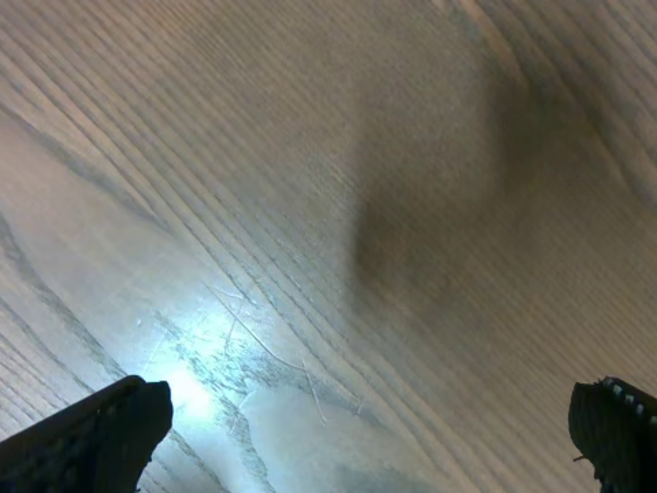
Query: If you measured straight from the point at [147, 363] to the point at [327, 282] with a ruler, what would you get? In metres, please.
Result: 0.100
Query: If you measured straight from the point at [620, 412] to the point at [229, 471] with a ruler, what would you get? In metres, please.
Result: 0.205
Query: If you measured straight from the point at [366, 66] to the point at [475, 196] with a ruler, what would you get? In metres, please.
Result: 0.089
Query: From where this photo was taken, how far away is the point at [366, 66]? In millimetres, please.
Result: 232
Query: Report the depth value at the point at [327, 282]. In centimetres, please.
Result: 23.1
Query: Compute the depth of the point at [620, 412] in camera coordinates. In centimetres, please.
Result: 7.9
